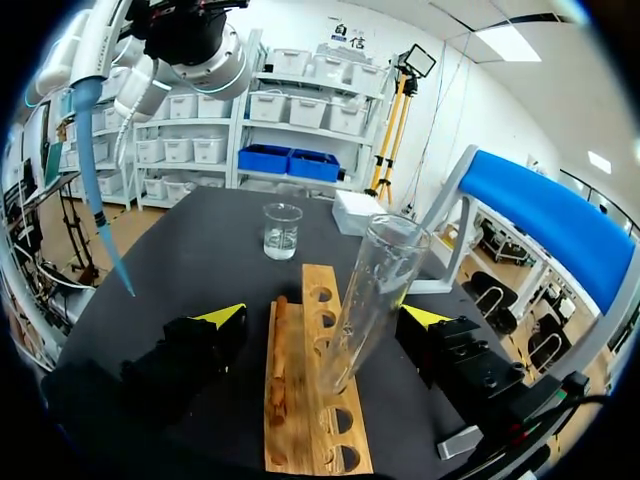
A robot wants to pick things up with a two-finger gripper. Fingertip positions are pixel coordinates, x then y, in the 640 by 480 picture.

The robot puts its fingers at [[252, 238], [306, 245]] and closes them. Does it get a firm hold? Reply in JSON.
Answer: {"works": false, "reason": "slips"}

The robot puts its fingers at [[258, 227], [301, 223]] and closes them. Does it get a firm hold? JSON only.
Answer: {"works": true}

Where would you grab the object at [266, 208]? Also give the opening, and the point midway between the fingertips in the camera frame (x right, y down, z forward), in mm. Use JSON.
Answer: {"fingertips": [[256, 223], [305, 229]], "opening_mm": 86, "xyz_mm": [-75, -13, 359]}

